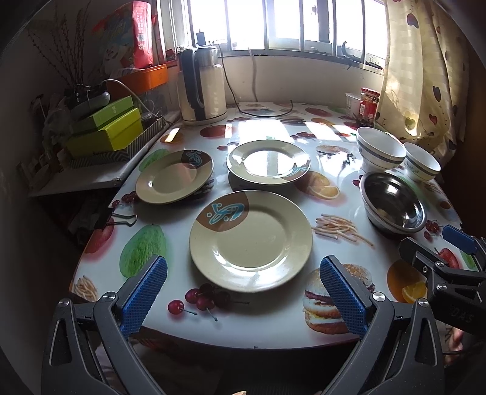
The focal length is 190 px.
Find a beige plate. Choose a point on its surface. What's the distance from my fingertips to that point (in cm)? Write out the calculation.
Where the fingertips would meet: at (241, 252), depth ≈ 13.1 cm
Beige plate: at (250, 240), depth ≈ 22.6 cm
Ahead = object depth - fingertip depth = 22.6 - 13.1 = 9.5 cm
Right of the fingertips ≈ 1.1 cm
Down from the fingertips ≈ 1.1 cm
Straight-line distance = √(ahead² + right² + down²) = √(9.5² + 1.1² + 1.1²) = 9.6 cm
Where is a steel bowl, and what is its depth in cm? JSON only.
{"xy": [394, 207], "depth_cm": 23.7}
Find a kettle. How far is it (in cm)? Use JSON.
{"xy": [201, 77], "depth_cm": 41.4}
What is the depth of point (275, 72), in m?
0.588
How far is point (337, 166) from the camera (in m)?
0.328
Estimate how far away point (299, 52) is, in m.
0.518
